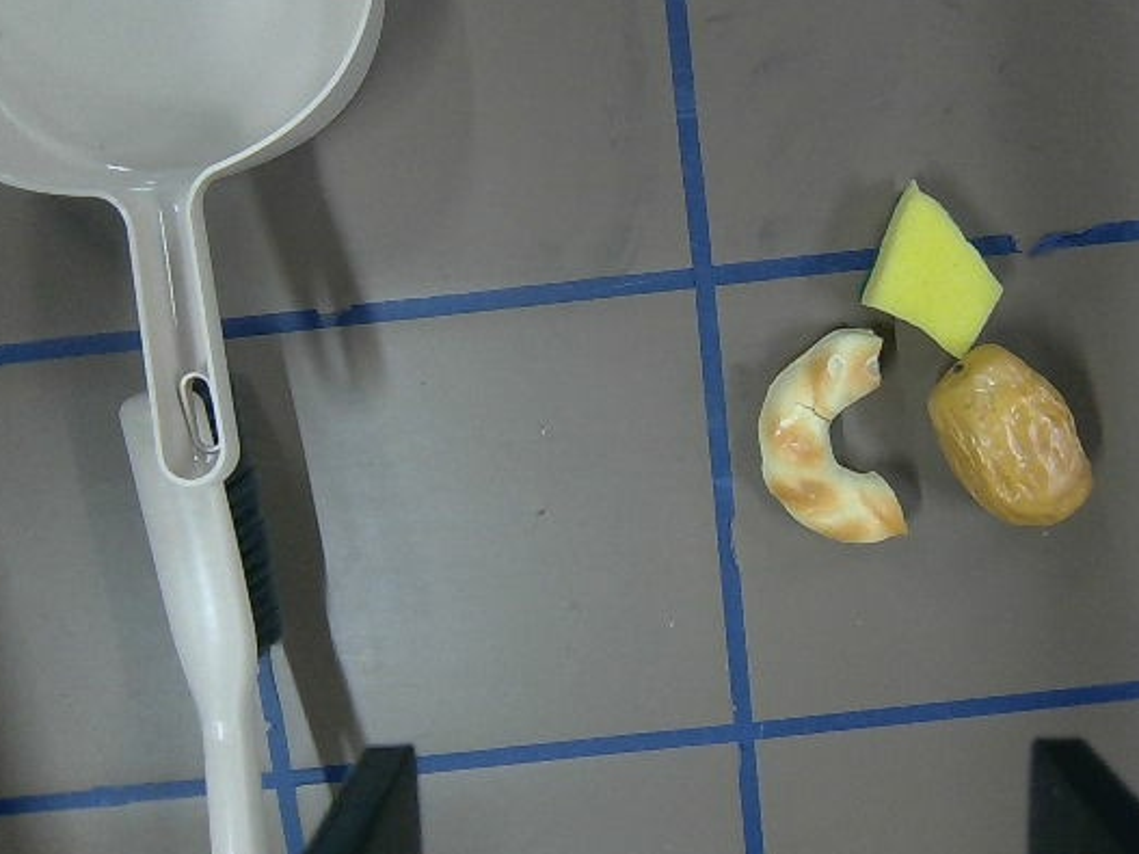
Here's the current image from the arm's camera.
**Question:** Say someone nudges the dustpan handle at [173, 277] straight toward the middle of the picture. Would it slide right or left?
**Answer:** right

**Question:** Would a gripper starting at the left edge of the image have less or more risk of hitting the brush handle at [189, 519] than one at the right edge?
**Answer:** more

